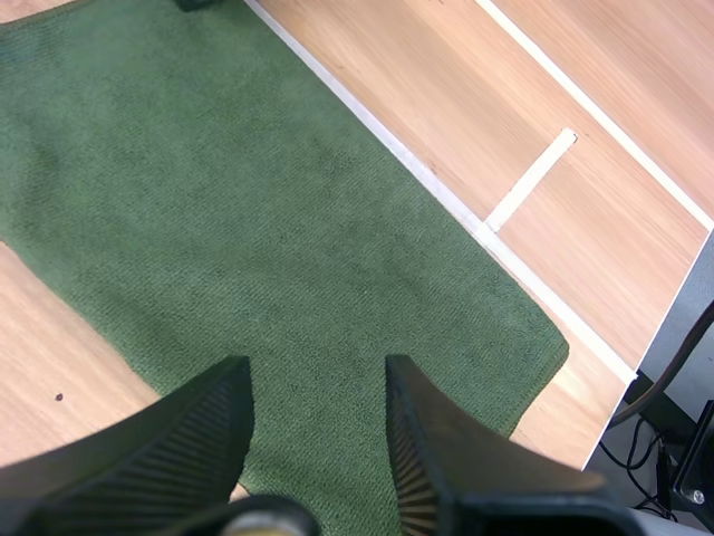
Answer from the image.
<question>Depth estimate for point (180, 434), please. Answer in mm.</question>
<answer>Its depth is about 81 millimetres.</answer>
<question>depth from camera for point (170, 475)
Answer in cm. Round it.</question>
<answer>That's 8 centimetres.</answer>
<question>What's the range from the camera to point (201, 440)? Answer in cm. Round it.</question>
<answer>It's roughly 9 centimetres from the lens.</answer>
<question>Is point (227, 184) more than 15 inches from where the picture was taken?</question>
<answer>no</answer>
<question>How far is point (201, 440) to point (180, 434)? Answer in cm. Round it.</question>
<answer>It's about 1 centimetre.</answer>
